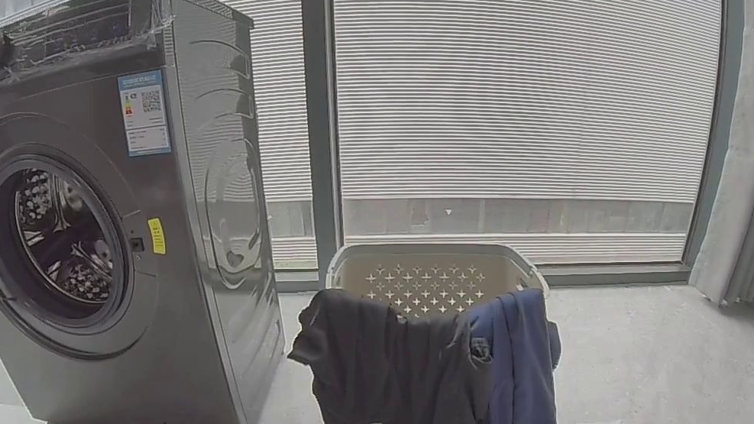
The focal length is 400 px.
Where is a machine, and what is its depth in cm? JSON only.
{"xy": [147, 334], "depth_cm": 61.8}
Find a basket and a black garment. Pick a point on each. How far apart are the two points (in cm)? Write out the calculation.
Basket: at (412, 277), depth: about 85.4 cm
Black garment: at (392, 370), depth: about 60.5 cm
Difference across the image: about 15.0 cm
Depth difference = 85.4 - 60.5 = 24.9 cm
Straight-line distance = sqrt(difference across the image^2 + depth difference^2) = sqrt(15.0^2 + 24.9^2) = 29.1 cm
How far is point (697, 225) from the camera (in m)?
1.32
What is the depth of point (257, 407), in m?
0.81
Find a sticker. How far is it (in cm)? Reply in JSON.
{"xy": [142, 94], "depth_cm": 45.2}
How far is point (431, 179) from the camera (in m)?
1.30
